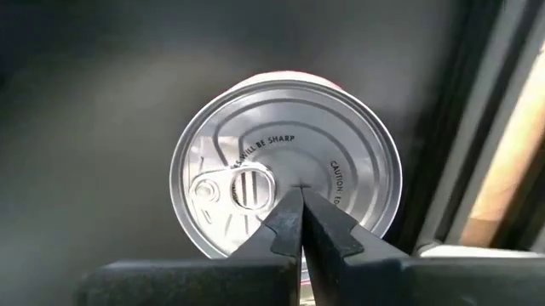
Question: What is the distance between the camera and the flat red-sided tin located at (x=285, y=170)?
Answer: 112 millimeters

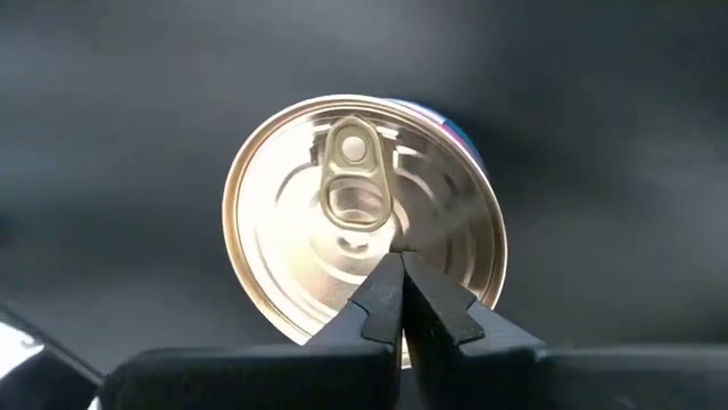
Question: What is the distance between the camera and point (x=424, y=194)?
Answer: 108 millimeters

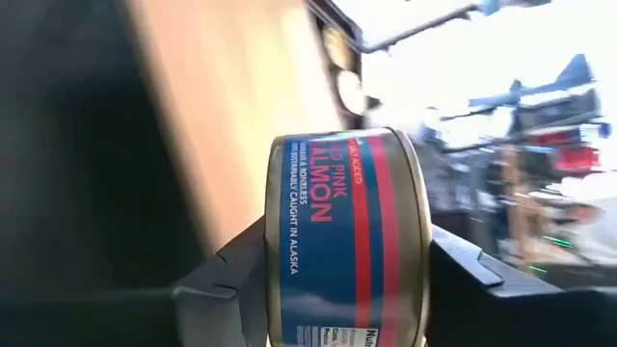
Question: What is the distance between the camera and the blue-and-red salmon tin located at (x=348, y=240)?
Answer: 78 millimeters

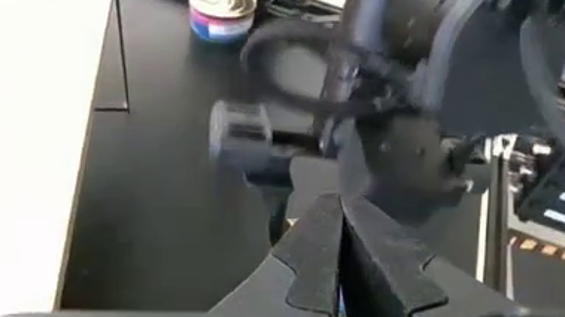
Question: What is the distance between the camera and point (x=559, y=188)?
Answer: 667 millimeters

